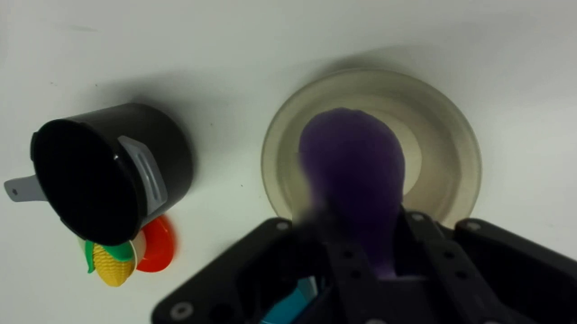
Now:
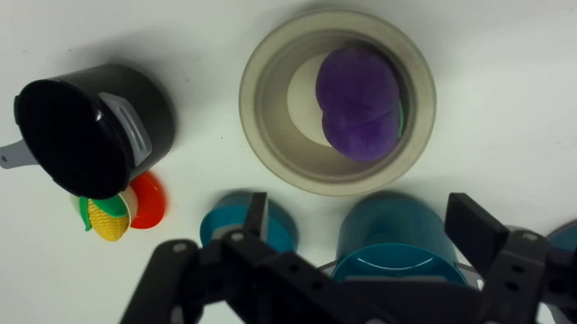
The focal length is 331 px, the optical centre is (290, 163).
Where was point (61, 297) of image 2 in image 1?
out of view
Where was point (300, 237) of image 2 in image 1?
hidden
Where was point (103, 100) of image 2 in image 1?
[122, 144]
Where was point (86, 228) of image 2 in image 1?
[89, 270]
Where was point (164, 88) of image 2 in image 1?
[186, 130]
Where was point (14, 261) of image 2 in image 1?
[13, 289]
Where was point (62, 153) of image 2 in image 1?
[74, 192]
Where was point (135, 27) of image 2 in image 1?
[163, 68]
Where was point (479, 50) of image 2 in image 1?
[531, 119]
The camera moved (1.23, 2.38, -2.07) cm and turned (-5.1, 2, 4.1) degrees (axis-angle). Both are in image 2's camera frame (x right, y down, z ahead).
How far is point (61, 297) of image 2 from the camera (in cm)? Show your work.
In image 1: out of view, so can't triangulate
Depth by eye ≈ 58.3 cm
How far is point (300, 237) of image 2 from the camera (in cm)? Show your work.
In image 1: hidden, so can't triangulate
Depth by eye ≈ 38.6 cm
